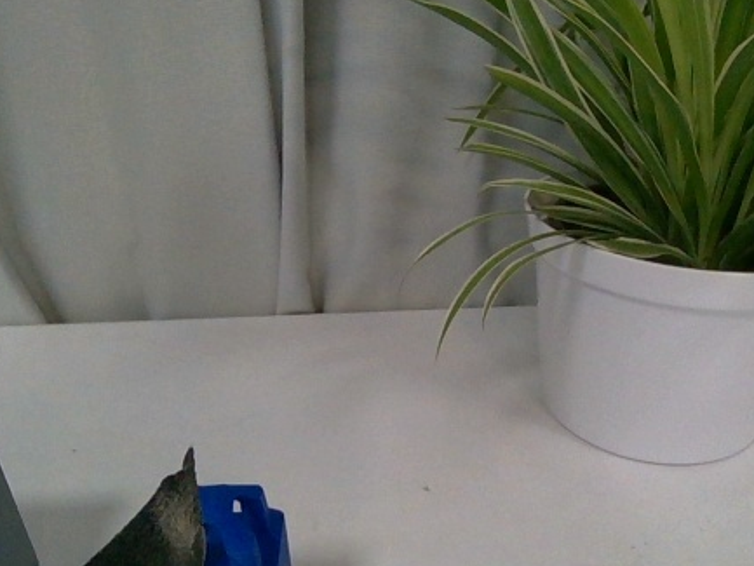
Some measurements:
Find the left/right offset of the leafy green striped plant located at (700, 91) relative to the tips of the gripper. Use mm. 119 mm right, approximately.
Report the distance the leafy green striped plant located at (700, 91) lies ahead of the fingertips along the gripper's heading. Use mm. 261 mm or so.
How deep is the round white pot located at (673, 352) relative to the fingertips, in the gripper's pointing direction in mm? It's 237 mm.
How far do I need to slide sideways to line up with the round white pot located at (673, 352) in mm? Looks like 121 mm right.
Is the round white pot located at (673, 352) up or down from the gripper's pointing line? Move the gripper down.
